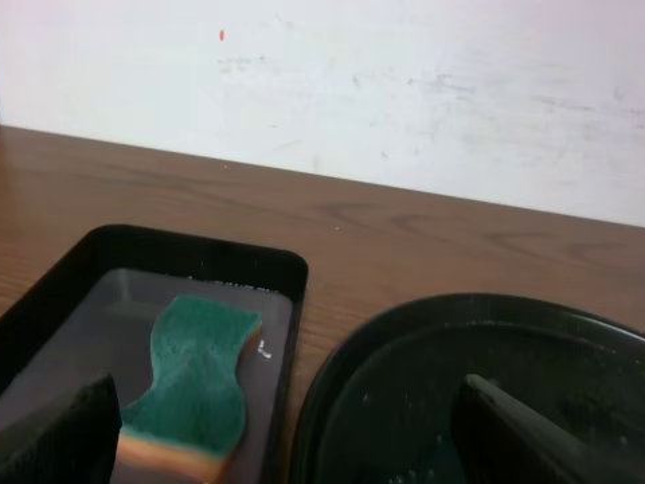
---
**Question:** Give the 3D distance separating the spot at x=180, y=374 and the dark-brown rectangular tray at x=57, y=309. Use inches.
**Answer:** 5.0 inches

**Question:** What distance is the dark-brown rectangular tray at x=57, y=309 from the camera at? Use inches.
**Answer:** 12.2 inches

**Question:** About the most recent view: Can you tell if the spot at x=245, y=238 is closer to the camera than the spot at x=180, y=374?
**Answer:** No

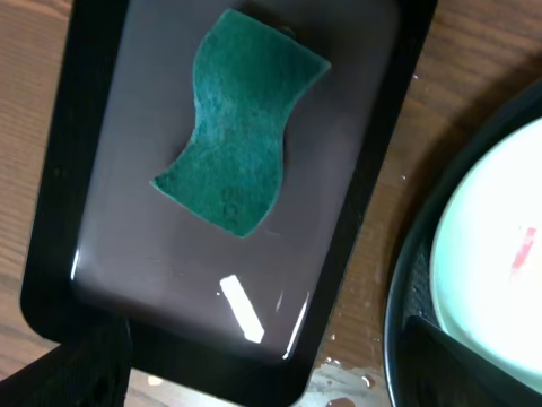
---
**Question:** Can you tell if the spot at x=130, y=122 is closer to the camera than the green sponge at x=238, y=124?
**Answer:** No

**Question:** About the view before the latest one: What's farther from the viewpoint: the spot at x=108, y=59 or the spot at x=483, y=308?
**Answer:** The spot at x=108, y=59

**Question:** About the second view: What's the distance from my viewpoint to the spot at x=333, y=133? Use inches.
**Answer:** 9.2 inches

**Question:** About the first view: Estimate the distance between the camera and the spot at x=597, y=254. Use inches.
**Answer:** 20.8 inches

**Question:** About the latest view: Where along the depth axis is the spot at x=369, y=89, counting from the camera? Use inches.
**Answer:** 9.0 inches

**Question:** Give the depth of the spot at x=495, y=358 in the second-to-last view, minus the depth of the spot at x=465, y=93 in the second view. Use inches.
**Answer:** 4.9 inches

